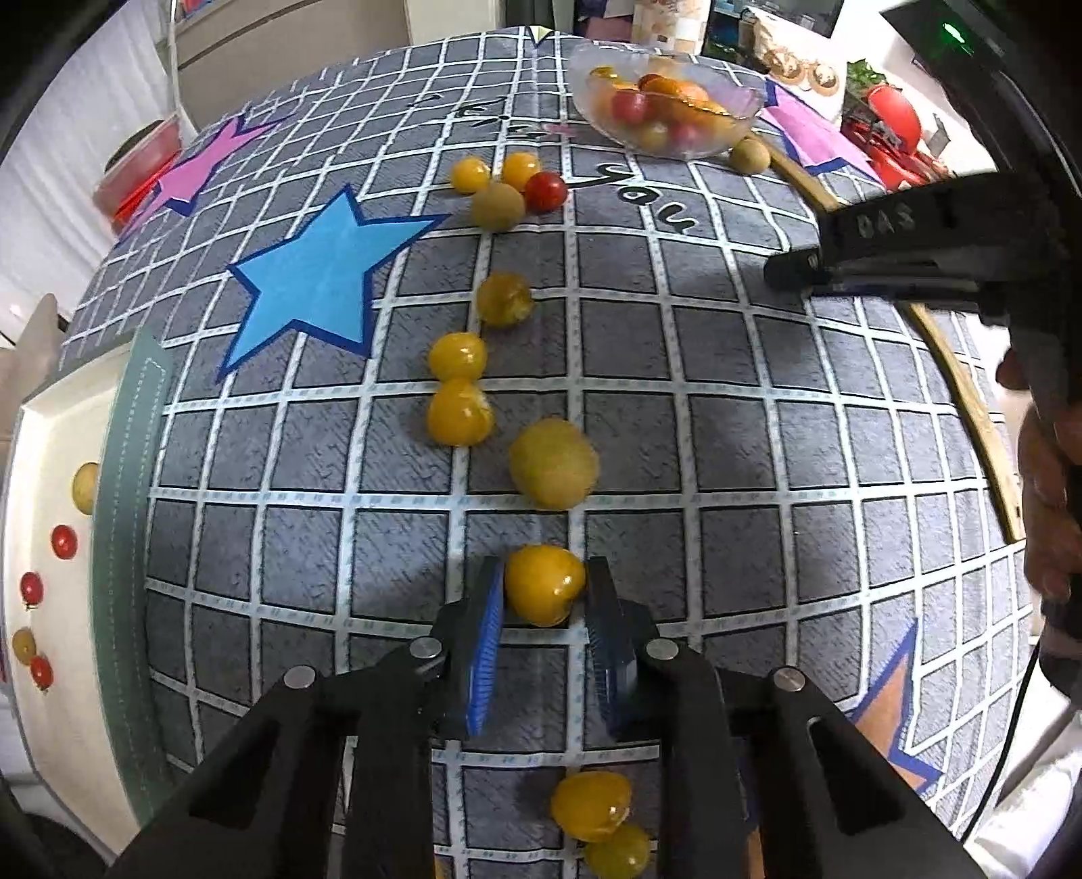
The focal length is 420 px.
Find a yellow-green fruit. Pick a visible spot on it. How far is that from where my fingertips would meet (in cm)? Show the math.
Where the fingertips would meet: at (544, 569), depth ~ 13.1 cm
Yellow-green fruit: at (554, 462), depth ~ 11.8 cm
Ahead = object depth - fingertip depth = 11.8 - 13.1 = -1.3 cm
Right of the fingertips ~ 0.3 cm
Down from the fingertips ~ -3.4 cm
Distance = sqrt(ahead**2 + right**2 + down**2) = sqrt((-1.3)**2 + 0.3**2 + (-3.4)**2) = 3.7 cm
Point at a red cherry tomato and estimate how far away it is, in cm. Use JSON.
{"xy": [546, 191], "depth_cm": 16.8}
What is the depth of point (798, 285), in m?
0.144
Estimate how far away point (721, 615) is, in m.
0.125
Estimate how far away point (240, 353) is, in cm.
15.5
